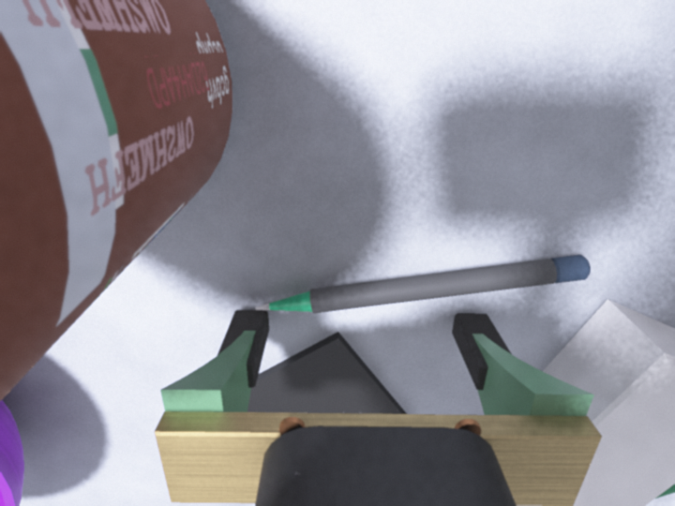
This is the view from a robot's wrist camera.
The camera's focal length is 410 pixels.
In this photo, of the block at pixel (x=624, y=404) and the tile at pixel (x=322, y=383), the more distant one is the tile.
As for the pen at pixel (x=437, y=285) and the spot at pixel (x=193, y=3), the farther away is the pen at pixel (x=437, y=285).
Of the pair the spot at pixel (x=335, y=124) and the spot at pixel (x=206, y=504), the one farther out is the spot at pixel (x=206, y=504).
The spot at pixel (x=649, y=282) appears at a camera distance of 5.0 inches.
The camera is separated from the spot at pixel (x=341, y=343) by 5.3 inches.
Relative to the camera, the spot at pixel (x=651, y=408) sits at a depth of 4.5 inches.
